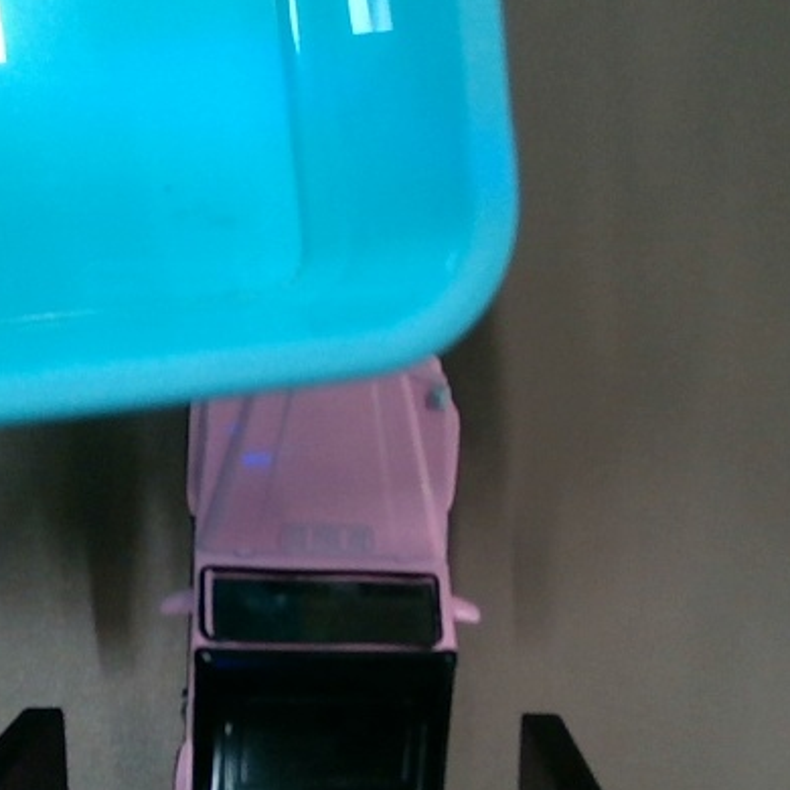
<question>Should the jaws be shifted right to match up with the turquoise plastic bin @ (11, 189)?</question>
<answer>no</answer>
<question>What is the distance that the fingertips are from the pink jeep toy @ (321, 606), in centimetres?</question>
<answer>approx. 4.7 centimetres</answer>
